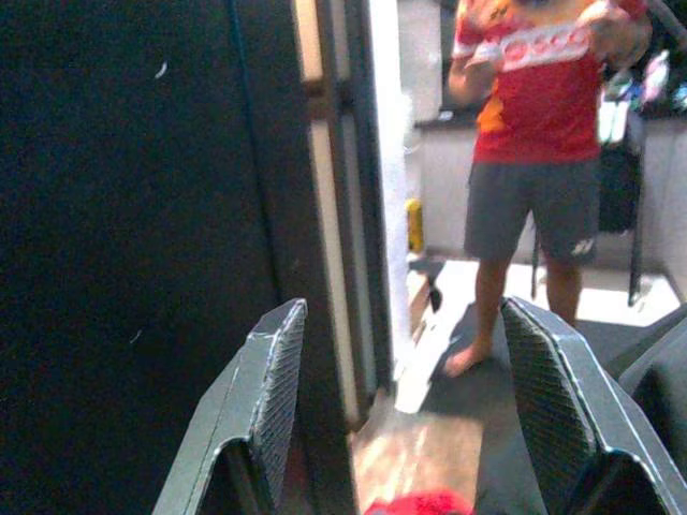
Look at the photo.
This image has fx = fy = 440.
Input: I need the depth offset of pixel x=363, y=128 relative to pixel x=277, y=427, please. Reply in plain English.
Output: My estimate is 100.0 centimeters.
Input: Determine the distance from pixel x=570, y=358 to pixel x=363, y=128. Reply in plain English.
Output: About 105.6 centimeters, straight-line.
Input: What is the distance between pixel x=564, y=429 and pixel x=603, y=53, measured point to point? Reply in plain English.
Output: Best guess: 112.9 centimeters.
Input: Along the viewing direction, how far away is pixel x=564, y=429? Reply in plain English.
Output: 7.6 centimeters, roughly.
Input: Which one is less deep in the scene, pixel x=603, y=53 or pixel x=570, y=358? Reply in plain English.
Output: pixel x=570, y=358
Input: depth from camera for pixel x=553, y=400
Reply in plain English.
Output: About 8.1 centimeters from the camera.
